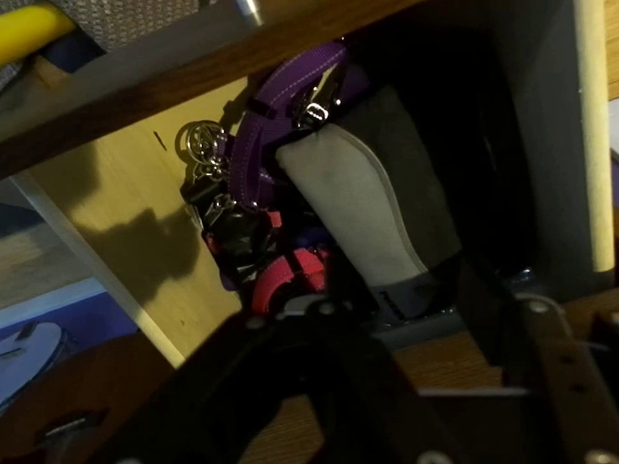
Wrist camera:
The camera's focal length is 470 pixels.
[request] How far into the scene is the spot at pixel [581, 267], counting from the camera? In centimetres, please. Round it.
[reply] 31cm
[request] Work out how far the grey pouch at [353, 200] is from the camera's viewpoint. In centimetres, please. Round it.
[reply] 36cm
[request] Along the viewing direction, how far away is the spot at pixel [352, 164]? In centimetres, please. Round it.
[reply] 35cm
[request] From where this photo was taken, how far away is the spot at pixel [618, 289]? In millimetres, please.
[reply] 272mm
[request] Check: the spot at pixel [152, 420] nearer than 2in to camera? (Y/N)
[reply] N
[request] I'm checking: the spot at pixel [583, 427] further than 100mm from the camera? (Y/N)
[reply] N
